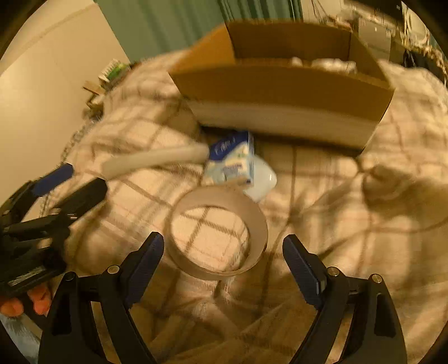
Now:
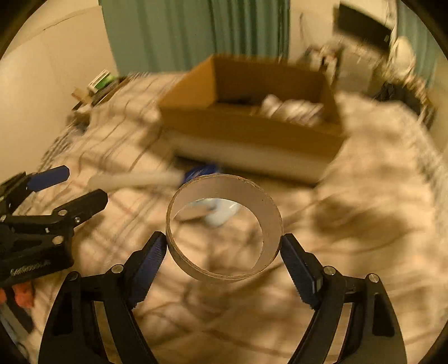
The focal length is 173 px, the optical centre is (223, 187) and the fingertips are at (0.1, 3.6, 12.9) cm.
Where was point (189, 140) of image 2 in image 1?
[213, 107]
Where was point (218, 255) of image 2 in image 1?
[254, 237]
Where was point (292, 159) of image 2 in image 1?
[335, 119]
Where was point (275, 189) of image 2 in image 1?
[316, 157]
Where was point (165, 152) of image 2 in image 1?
[185, 126]
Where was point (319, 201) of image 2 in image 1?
[366, 170]
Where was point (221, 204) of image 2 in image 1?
[258, 175]
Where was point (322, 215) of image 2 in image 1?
[372, 186]
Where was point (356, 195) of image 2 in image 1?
[406, 163]
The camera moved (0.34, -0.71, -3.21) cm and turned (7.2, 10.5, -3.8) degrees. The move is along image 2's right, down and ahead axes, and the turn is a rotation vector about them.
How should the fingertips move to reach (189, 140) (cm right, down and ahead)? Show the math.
Match in image 1: (213, 107)
Lens distortion: too large to triangulate
Depth ≈ 20.9 cm
Right of the camera ≈ -4.3 cm
Down from the camera ≈ -6.0 cm
Offset = (right, down, depth) − fingertips = (-4.3, -6.0, 20.9) − (0.1, 3.6, 12.9) = (-4.4, -9.6, 8.0) cm
Is that point where the fingertips would close? no
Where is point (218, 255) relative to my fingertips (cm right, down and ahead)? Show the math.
Match in image 1: (254, 237)
Lens distortion: small
Without the rotation = (254, 237) rotated by (-7.2, -10.5, 3.8) degrees = (218, 262)
Parallax in y = 262 − 255 = 7 px, too small to triangulate
Depth ≈ 18.6 cm
Right of the camera ≈ -0.6 cm
Down from the camera ≈ 7.6 cm
Offset = (right, down, depth) − fingertips = (-0.6, 7.6, 18.6) − (0.1, 3.6, 12.9) = (-0.7, 4.0, 5.7) cm
Is that point where the fingertips would close? no
